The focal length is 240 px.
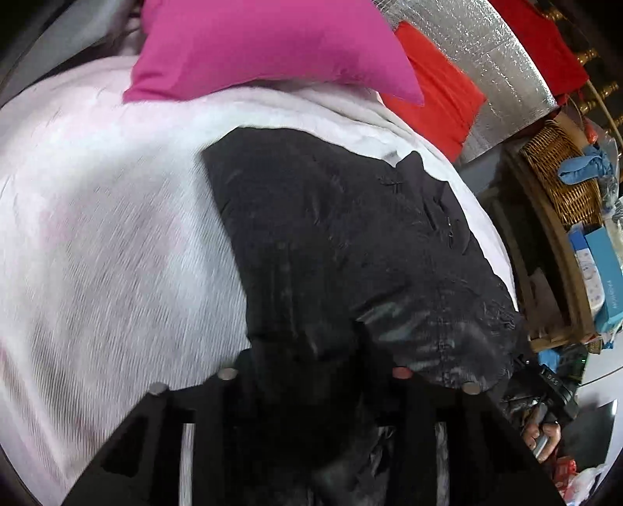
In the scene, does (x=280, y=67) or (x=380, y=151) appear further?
(x=380, y=151)

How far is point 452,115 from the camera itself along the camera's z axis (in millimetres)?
509

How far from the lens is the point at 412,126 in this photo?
1.578ft

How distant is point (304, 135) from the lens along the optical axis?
0.595 feet

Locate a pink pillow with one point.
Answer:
(264,46)

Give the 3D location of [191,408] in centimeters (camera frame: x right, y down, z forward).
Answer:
(-3.9, 4.6, 6.1)

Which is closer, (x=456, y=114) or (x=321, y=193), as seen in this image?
(x=321, y=193)

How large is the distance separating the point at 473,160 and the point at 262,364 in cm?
113.1

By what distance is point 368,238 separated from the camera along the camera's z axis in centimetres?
16.9

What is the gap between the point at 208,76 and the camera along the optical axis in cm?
12.8

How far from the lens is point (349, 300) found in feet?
0.447

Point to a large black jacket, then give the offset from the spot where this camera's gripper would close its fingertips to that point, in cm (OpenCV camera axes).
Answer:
[331,233], offset (1.3, -5.6, 2.2)

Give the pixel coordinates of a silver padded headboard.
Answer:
(486,58)

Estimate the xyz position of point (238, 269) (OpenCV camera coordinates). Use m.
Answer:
(-0.038, 0.001, 0.121)

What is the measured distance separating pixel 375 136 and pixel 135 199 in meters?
0.305

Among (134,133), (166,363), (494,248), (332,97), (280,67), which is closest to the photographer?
(166,363)

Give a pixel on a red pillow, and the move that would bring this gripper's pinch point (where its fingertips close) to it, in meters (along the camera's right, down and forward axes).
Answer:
(440,97), offset (0.367, -0.519, 0.348)

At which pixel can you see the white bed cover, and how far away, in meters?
(109,233), 0.088 meters

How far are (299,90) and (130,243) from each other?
26.1 cm

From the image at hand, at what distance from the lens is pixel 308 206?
150mm

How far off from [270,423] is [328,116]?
0.299 metres

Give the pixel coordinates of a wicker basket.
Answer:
(560, 175)

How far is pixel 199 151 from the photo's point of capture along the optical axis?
13.5cm
